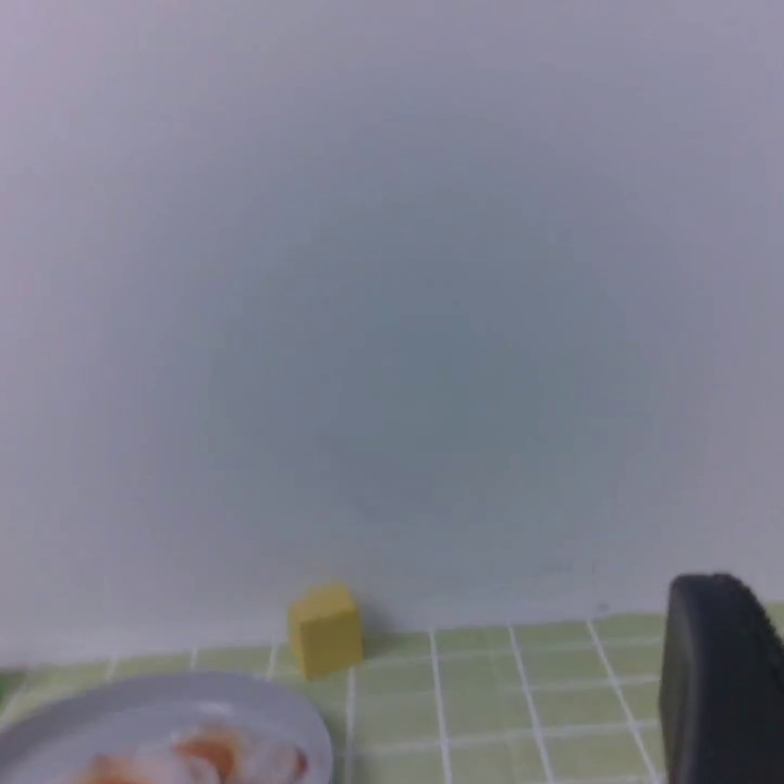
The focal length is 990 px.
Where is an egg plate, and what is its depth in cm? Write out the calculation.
Position in the image: (137, 708)
Endpoints: (2, 727), (327, 727)
Size in pixels = 327 - 2 = 325 px
True size ≈ 16.8 cm
Distance = focal length * true size / size in pixels = 990 * 16.8 / 325 = 51.2 cm
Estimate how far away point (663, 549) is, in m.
0.615
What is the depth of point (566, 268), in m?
0.563
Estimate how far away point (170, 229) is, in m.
0.549
